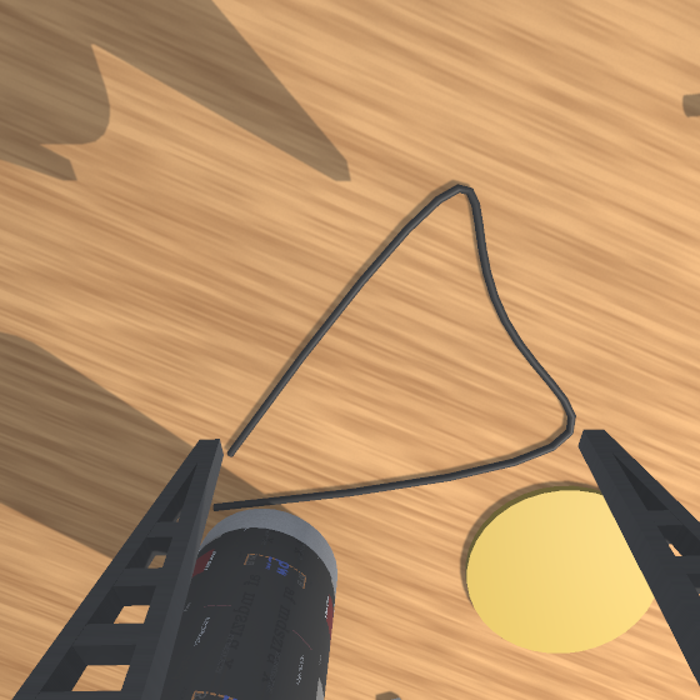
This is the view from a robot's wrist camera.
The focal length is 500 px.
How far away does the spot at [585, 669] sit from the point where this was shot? I'd say 242 millimeters.
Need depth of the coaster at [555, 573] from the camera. Estimated at 225 millimeters.
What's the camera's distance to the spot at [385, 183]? About 192 millimeters from the camera.
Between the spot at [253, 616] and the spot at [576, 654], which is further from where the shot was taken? Probably the spot at [576, 654].
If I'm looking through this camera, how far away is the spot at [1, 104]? Depth: 192 millimeters.
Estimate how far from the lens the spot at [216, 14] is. Approximately 181 millimeters.
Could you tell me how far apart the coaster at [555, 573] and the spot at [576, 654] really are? About 51 millimeters apart.
